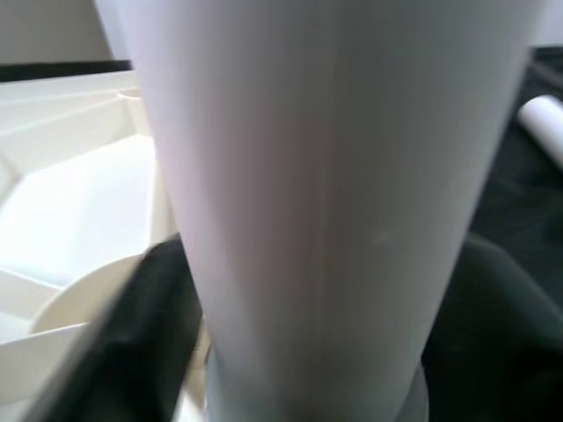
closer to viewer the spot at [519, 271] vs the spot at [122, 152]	The spot at [519, 271]
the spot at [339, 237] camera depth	2.0 in
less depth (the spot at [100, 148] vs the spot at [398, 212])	The spot at [398, 212]
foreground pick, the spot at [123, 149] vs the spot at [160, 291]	The spot at [160, 291]
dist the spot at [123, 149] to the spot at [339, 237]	12.3 in
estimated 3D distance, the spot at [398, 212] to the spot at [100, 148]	12.7 in
